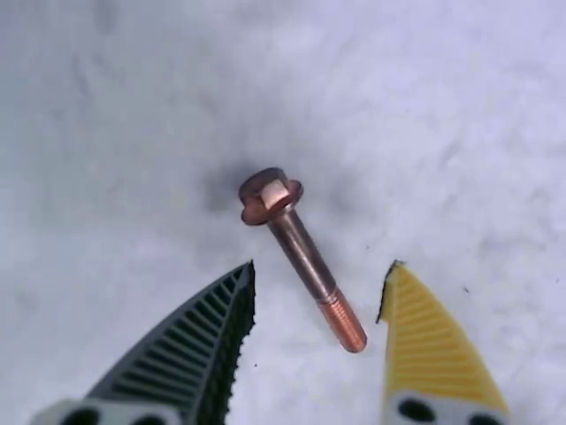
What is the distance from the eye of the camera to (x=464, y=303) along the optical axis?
163 mm

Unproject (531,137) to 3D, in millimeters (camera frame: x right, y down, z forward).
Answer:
(94, -29, 152)

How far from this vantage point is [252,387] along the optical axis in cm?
14.8

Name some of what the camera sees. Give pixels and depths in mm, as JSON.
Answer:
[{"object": "bolt", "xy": [300, 257], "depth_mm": 129}]

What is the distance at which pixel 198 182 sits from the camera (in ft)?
0.412

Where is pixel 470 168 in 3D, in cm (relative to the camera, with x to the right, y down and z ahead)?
(6.9, -1.7, 14.8)

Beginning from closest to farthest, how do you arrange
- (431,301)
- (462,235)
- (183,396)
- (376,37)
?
(183,396), (431,301), (376,37), (462,235)

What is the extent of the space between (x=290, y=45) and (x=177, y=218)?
0.064 meters

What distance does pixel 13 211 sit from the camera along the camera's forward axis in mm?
115

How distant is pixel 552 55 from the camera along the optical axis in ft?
0.477

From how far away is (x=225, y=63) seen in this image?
119mm

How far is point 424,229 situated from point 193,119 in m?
0.092

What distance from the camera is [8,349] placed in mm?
124

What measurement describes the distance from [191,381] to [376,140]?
0.311ft

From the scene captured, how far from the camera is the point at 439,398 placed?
0.250ft

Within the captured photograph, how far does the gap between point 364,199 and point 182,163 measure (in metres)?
0.063

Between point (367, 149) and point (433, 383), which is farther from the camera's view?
point (367, 149)

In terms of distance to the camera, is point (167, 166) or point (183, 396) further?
point (167, 166)
